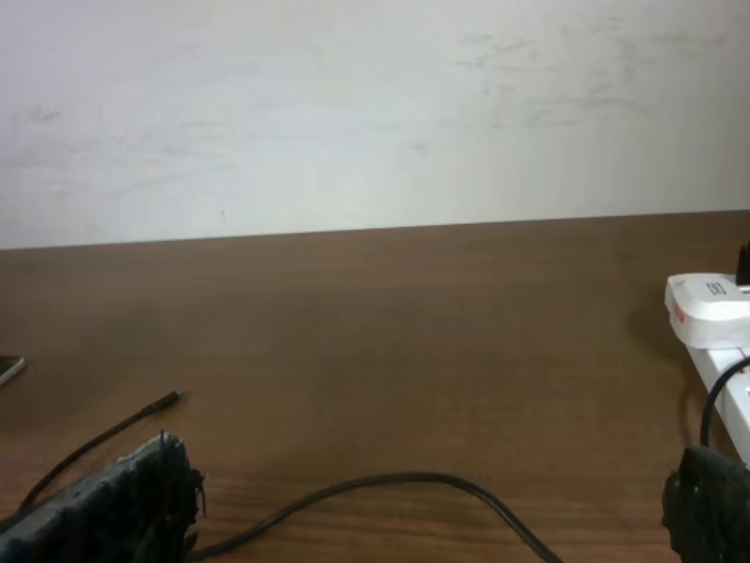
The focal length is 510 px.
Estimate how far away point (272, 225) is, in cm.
65.9
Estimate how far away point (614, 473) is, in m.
0.291
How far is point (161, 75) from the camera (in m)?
0.577
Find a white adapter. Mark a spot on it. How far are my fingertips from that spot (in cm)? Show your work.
Where the fingertips would meet: pixel (435, 466), depth ≈ 9.5 cm
White adapter: pixel (727, 315), depth ≈ 32.8 cm
Ahead = object depth - fingertip depth = 32.8 - 9.5 = 23.3 cm
Right of the fingertips ≈ 18.9 cm
Down from the fingertips ≈ -1.2 cm
Total distance = √(ahead² + right² + down²) = √(23.3² + 18.9² + (-1.2)²) = 30.0 cm
